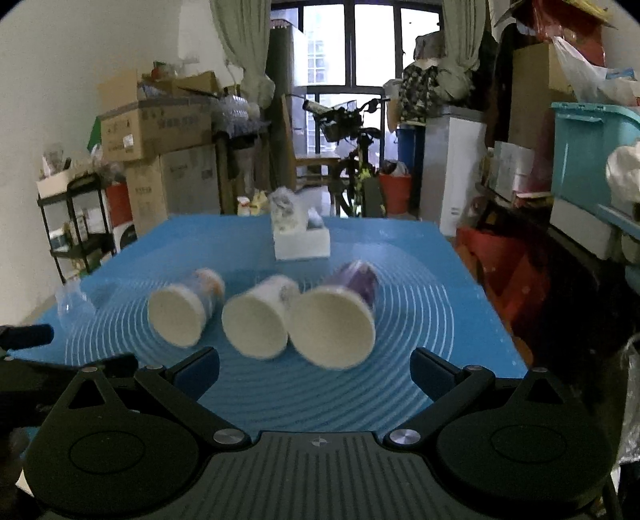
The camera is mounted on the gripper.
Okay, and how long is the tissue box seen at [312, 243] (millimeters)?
About 90 mm.
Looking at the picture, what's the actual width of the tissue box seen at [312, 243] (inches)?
That'd be about 1.8 in.
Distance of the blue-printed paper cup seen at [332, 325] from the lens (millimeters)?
Approximately 267 mm.
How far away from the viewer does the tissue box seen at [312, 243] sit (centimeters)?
About 48.1 cm from the camera.
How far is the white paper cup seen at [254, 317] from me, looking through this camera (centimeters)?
Depth: 27.9 cm.
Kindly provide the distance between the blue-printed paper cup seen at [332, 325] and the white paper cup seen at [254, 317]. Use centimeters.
It comes to 7.4 cm.
